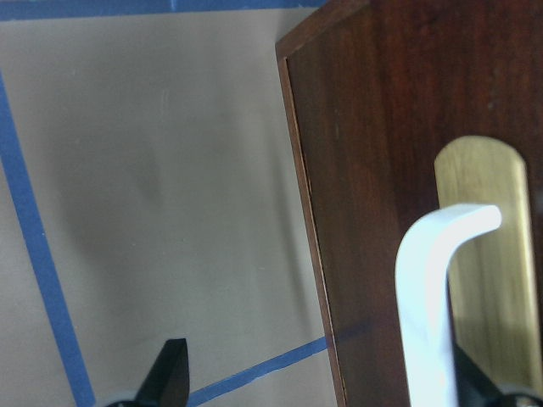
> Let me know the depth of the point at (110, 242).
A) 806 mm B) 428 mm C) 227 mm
C
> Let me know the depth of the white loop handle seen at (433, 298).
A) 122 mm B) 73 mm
A
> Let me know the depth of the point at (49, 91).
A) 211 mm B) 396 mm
A
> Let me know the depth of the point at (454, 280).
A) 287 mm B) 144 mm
B
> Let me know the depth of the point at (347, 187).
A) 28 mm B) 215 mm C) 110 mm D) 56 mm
B
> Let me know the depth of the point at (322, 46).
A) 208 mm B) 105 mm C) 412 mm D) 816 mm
A
